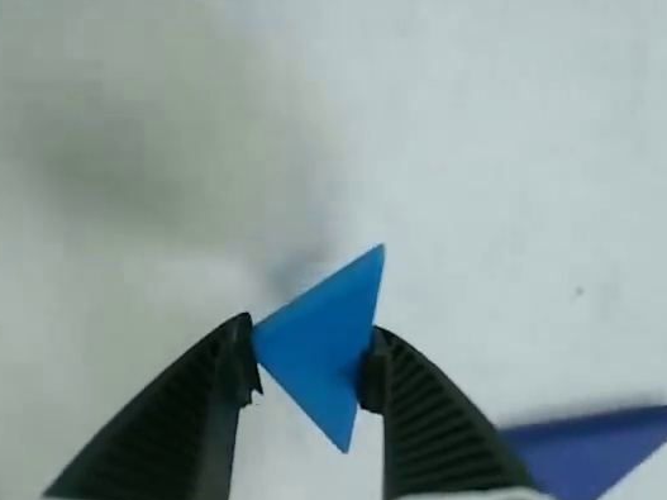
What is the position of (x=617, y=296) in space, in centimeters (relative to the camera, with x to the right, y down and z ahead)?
(6.8, 1.1, 13.8)

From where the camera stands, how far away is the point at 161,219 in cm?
13.9

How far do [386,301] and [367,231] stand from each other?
0.068 feet

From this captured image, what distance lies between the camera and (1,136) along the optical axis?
0.131 metres

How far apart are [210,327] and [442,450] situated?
0.082 metres

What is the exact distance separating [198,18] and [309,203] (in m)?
0.045

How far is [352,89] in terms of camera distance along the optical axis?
0.394ft

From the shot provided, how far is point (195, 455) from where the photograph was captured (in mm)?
88

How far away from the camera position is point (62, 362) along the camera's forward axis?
0.163 meters

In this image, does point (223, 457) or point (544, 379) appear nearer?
point (223, 457)

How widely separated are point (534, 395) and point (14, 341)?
0.478ft

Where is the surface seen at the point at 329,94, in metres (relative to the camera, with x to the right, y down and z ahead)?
(-0.001, -0.033, 0.121)

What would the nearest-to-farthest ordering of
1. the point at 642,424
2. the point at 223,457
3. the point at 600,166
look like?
1. the point at 223,457
2. the point at 600,166
3. the point at 642,424

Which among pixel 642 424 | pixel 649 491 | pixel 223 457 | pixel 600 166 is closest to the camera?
pixel 223 457

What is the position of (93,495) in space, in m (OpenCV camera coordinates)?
(-0.034, 0.034, 0.079)

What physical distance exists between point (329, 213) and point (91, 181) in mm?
57

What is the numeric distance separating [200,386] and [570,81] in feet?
0.306

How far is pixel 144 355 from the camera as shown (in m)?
0.159

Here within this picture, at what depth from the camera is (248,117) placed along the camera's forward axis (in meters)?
0.125

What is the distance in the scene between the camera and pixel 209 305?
150mm

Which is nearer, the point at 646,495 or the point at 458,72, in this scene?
the point at 458,72

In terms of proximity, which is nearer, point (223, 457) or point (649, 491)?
point (223, 457)

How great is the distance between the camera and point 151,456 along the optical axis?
0.087 metres
